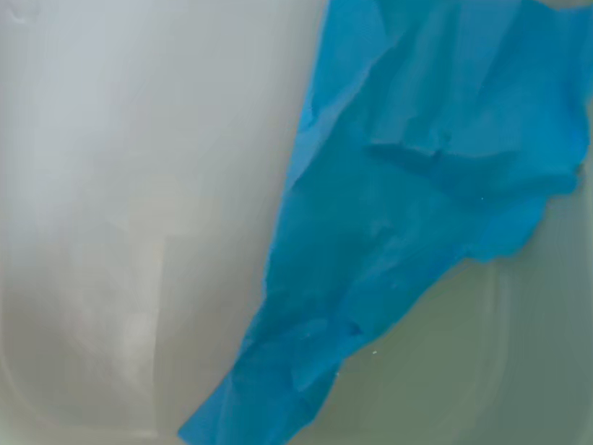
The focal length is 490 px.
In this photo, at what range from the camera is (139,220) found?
0.313ft

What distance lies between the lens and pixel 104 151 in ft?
0.317

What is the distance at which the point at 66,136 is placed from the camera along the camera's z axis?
96 millimetres

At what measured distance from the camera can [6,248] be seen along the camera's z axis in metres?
0.092

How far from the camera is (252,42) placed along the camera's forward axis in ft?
0.337

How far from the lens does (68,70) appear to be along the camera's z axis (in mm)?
98

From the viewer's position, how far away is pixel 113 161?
9.7 cm
